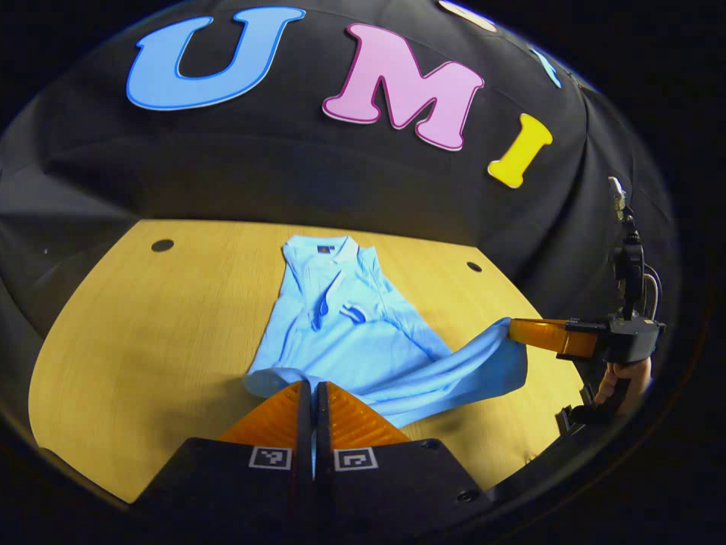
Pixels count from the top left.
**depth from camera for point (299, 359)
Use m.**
0.282

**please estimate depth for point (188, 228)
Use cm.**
45.5

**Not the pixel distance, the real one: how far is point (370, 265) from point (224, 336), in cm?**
31.7

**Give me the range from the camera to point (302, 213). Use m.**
0.552

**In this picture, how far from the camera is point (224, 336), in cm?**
27.6

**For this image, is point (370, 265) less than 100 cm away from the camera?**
Yes.

